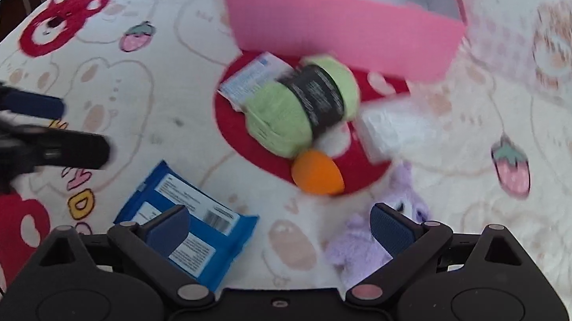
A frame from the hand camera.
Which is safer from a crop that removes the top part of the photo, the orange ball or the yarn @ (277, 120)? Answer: the orange ball
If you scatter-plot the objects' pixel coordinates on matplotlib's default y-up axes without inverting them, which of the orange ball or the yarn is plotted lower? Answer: the yarn
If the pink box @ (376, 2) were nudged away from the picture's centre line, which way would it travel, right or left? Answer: right
